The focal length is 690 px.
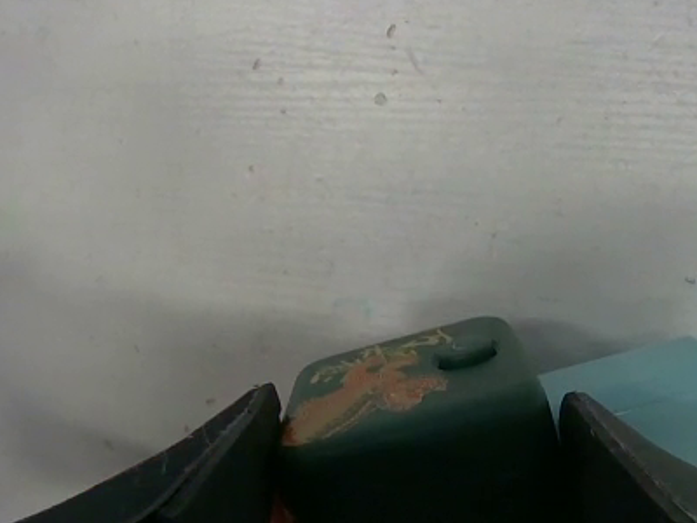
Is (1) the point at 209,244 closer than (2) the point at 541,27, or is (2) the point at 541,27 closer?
(2) the point at 541,27

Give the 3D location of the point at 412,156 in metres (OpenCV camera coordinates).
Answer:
(0.019, -0.030, 0.201)

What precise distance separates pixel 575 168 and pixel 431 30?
5.5 centimetres

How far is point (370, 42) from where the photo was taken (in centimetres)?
20.2

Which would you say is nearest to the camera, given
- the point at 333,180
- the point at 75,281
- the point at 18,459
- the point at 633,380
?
the point at 633,380

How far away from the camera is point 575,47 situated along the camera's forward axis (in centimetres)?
17.9

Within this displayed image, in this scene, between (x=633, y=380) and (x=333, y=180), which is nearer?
(x=633, y=380)

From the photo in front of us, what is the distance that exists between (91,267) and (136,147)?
47mm

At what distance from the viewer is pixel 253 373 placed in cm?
23.1

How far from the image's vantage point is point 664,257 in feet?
0.571

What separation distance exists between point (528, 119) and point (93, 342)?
0.564ft

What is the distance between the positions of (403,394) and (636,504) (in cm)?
5.8

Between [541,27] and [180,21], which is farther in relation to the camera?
[180,21]

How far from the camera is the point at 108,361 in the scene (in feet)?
0.839

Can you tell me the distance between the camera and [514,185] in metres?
0.189

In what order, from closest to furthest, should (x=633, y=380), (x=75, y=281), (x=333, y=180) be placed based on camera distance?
(x=633, y=380)
(x=333, y=180)
(x=75, y=281)

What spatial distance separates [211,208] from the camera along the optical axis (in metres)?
0.230

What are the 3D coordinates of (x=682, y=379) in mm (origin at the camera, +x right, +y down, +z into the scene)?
(75, 26, 146)

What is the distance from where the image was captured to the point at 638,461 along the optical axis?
0.313 ft

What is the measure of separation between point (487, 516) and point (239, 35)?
0.161 m

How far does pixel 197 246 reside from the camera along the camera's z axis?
234mm

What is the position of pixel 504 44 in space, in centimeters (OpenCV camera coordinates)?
(4.2, -5.8, 18.7)
